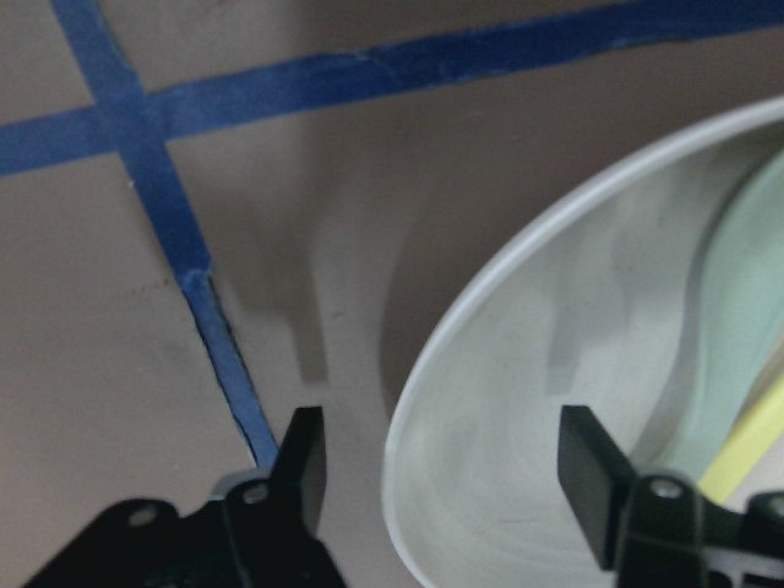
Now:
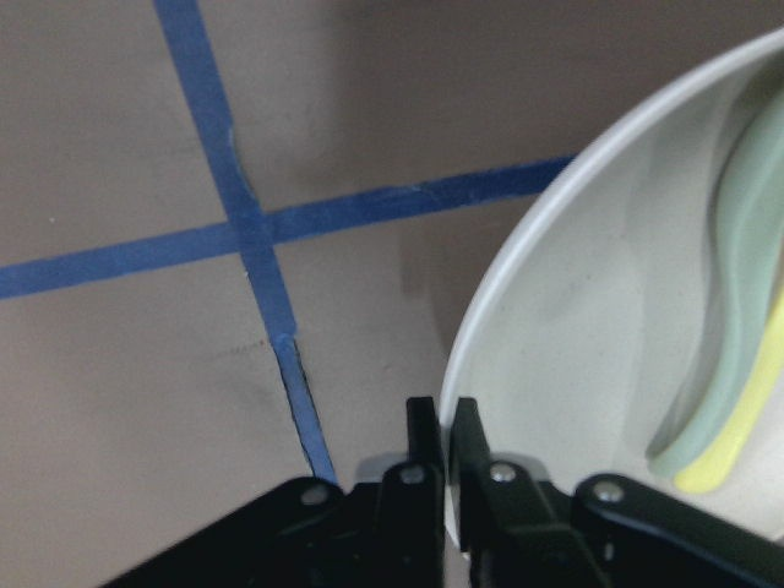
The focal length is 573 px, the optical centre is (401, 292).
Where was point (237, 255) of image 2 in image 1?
[115, 156]
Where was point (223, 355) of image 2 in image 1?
[115, 300]
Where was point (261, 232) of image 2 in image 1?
[146, 121]
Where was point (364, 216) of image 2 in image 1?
[291, 99]
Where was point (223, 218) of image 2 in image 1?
[88, 100]
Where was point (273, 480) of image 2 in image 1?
[202, 459]
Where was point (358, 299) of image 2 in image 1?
[291, 221]
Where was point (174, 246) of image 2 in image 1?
[24, 143]
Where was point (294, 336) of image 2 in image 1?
[208, 272]
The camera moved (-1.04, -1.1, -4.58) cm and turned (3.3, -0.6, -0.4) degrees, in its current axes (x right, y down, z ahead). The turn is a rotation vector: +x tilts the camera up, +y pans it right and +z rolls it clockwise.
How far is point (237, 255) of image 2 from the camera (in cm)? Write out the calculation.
In image 1: (115, 156)
Lens distortion: small
Corrected for the turn = (115, 156) rotated by (-3.3, 0.6, 0.4) degrees = (127, 189)
Shift in x = 127 - 237 = -110 px
Pixels from centre = 127 - 401 = -274 px
Depth = (focal length * move right - pixels from centre * move ahead) / shift = (573 * (-1.04) - (-274) * (-4.58)) / (-110) = (-595.92 - 1254.92) / (-110) = -1850.84 / (-110) = 16.8 cm
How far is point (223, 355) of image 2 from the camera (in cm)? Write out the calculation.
In image 1: (115, 300)
Lens distortion: small
Corrected for the turn = (115, 300) rotated by (-3.3, 0.6, 0.4) degrees = (122, 331)
Shift in x = 122 - 223 = -101 px
Pixels from centre = 122 - 401 = -279 px
Depth = (focal length * move right - pixels from centre * move ahead) / shift = (573 * (-1.04) - (-279) * (-4.58)) / (-101) = (-595.92 - 1277.82) / (-101) = -1873.74 / (-101) = 18.6 cm
